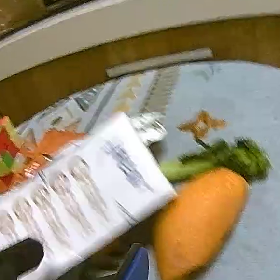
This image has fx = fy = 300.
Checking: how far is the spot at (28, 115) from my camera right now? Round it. 0.48 meters
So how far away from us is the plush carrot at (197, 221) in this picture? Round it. 0.14 meters
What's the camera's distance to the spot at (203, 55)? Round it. 0.37 meters
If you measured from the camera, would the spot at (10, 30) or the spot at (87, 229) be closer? The spot at (87, 229)
